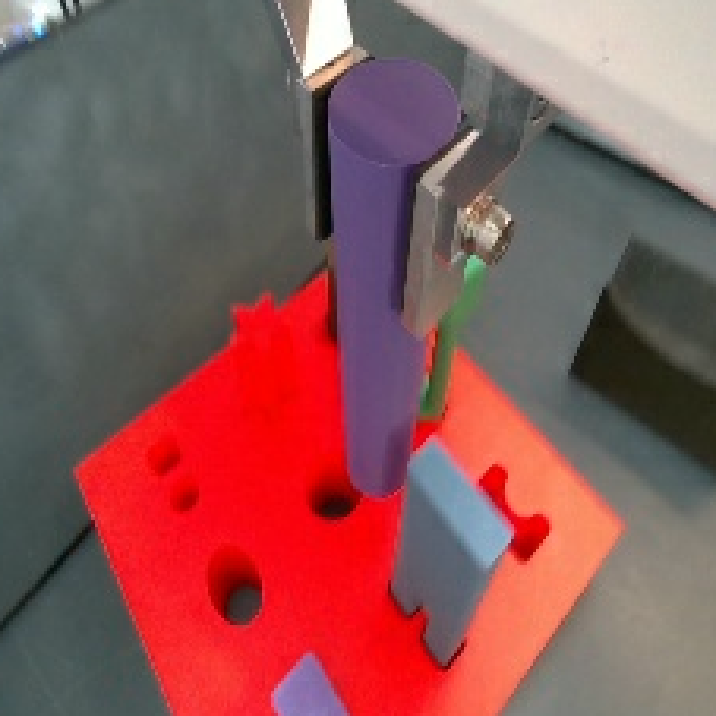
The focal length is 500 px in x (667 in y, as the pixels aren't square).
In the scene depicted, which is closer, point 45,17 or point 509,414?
point 509,414

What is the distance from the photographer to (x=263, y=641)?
0.250 metres

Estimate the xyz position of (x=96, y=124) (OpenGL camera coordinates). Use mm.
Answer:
(-180, 120, -333)

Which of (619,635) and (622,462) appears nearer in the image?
(619,635)

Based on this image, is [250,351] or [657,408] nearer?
[250,351]

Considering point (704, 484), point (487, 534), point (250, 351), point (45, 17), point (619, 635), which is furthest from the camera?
point (45, 17)

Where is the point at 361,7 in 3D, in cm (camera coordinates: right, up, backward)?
(0.3, 25.0, -46.6)

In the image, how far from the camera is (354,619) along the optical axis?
256mm

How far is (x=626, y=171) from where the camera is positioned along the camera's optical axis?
514 mm

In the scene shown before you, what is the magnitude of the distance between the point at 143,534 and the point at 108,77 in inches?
9.33

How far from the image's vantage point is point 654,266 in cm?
40.6

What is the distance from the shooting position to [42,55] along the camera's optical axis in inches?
12.39

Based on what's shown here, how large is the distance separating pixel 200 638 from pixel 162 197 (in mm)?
233

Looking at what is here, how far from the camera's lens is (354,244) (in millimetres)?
137

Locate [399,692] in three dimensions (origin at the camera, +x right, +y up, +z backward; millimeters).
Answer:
(20, -122, -240)

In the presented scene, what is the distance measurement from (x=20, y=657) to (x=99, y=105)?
272 mm

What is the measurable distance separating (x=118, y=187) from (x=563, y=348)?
351 mm

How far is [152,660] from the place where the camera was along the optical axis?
0.245 metres

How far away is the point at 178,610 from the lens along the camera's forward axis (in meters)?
0.257

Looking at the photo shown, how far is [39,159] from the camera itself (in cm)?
31.2

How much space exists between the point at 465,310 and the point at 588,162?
14.10 inches

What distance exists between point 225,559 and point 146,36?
11.18 inches

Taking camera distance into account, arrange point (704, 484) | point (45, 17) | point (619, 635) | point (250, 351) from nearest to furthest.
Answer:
point (250, 351), point (619, 635), point (704, 484), point (45, 17)
